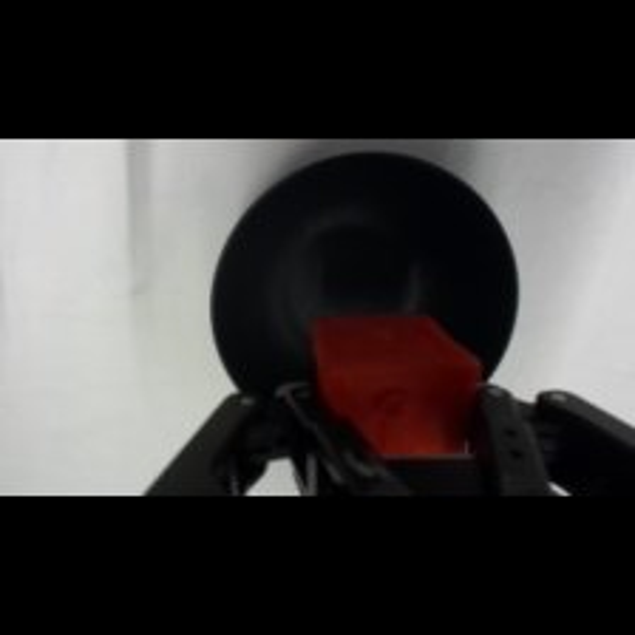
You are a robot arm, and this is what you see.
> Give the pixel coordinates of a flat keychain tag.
I don't see the flat keychain tag anywhere in the frame.
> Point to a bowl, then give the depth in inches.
x=284, y=270, 9 inches
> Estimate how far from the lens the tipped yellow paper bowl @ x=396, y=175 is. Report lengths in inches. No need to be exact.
There isn't a tipped yellow paper bowl in this view.
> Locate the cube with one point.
x=389, y=386
